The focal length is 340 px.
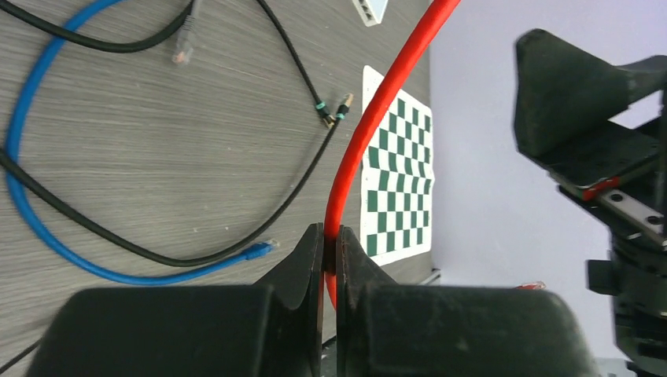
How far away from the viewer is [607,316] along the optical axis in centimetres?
67.3

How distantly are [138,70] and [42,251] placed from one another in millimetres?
146

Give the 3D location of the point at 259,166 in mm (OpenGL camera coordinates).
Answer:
(-80, 25, -368)

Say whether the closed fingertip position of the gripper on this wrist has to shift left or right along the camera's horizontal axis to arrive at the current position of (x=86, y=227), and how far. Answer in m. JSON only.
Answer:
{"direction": "left", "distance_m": 0.165}

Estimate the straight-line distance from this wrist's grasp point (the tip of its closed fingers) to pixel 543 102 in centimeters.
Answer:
14.3

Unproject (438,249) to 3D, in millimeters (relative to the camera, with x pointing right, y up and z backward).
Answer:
(265, -152, -857)

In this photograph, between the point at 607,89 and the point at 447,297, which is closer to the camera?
the point at 447,297

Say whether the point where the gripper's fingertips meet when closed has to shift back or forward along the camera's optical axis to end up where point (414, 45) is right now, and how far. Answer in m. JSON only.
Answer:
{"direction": "back", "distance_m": 0.054}

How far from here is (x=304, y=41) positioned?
0.431 metres

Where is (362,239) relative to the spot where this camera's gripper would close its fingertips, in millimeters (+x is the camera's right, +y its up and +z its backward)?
(51, -64, -399)

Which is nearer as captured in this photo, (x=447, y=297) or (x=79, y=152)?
(x=447, y=297)

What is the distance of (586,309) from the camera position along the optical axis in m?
0.692

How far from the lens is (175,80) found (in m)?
0.290

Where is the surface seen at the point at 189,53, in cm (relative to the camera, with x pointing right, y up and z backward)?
(-11.8, 11.2, -27.7)

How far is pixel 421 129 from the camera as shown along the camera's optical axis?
0.766 m

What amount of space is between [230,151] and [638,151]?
30.9 cm

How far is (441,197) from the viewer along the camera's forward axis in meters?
0.847

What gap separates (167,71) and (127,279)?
0.171m

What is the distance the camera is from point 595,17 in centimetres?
66.4

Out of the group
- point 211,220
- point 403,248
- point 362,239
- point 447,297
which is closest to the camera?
point 447,297

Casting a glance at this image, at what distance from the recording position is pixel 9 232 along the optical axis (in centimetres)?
20.3

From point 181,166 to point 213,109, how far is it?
0.211 ft

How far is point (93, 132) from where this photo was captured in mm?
239

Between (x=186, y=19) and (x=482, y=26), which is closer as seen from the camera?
(x=186, y=19)

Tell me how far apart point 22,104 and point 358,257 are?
9.16 inches

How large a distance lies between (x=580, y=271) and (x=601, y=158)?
0.646 metres

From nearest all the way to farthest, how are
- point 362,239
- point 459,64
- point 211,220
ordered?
1. point 211,220
2. point 362,239
3. point 459,64
